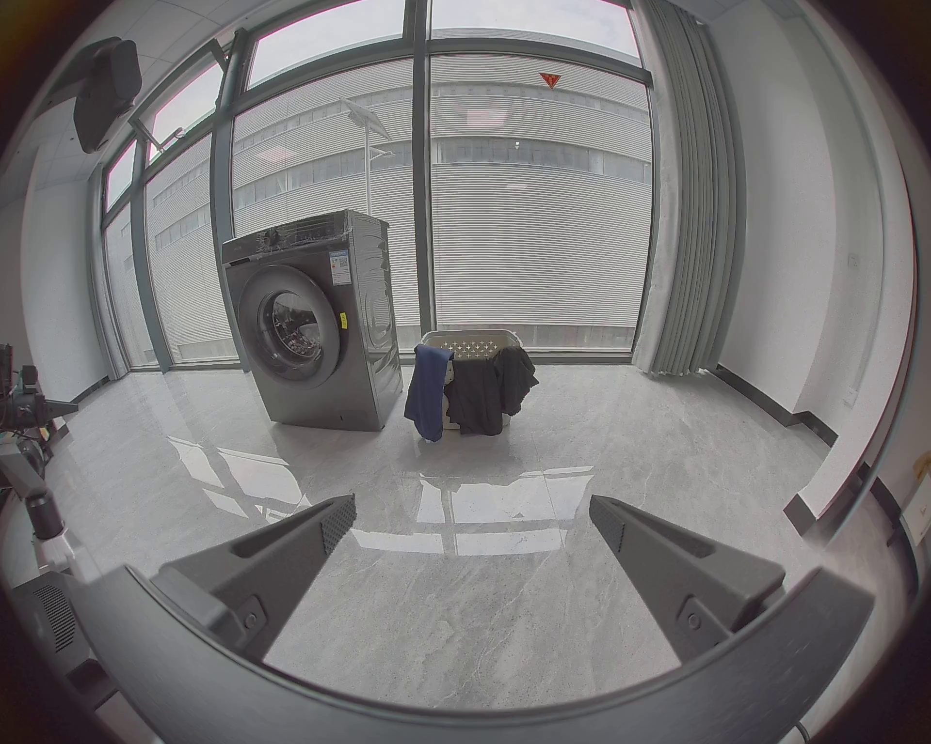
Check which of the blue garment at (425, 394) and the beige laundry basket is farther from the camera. The beige laundry basket
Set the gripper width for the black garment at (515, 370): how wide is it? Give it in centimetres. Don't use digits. Thirteen centimetres
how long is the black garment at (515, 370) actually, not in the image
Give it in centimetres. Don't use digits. Twenty-one centimetres
